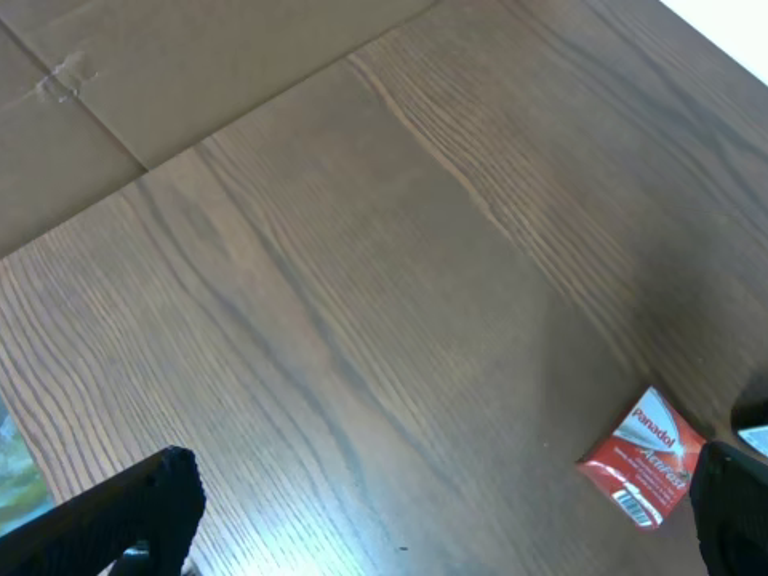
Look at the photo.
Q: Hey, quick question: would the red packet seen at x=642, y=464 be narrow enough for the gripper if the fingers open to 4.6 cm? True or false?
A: False
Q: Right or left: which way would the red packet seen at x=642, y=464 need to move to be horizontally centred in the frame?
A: Left
